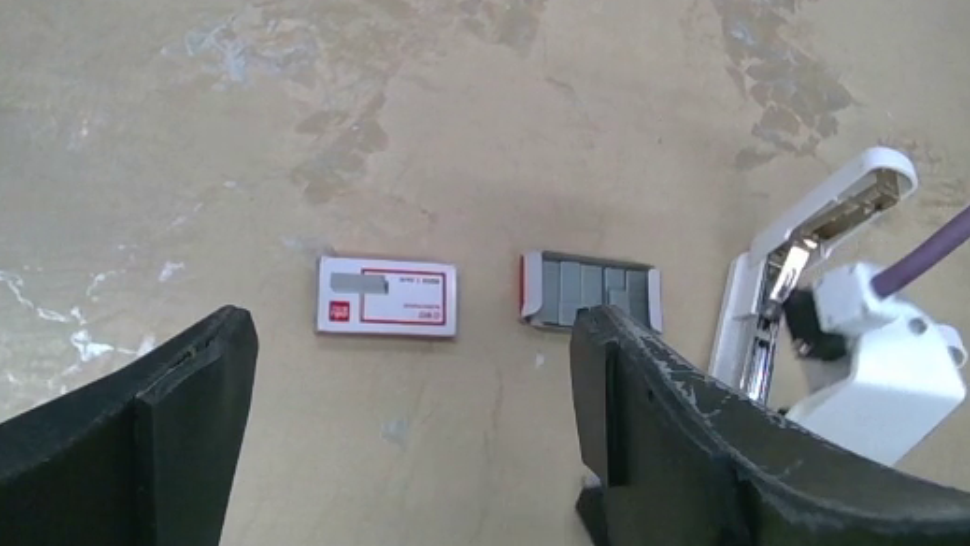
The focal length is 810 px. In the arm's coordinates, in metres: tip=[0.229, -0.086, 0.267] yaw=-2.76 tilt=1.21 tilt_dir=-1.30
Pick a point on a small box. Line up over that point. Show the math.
Small box: at (380, 294)
Where the gripper would land: (294, 426)
Gap right in the picture ≈ 0.036 m
Gap up in the picture ≈ 0.062 m
Picture right, in the arm's axes = (cos(yaw), sin(yaw)) = (cos(-2.76), sin(-2.76)) = (-0.928, -0.372)
Picture up, in the arm's axes = (-sin(yaw), cos(yaw)) = (0.372, -0.928)
Move = gap right · picture right + gap up · picture up = 0.036 · (-0.928, -0.372) + 0.062 · (0.372, -0.928) = (-0.010, -0.071) m
Target = tip + move = (0.229, -0.086) + (-0.010, -0.071) = (0.219, -0.157) m
Distance to move = √((-0.010)² + (-0.071)²) = 0.072 m
Lined up already (within 0.02 m)? 0.072 ≥ 0.02, so no
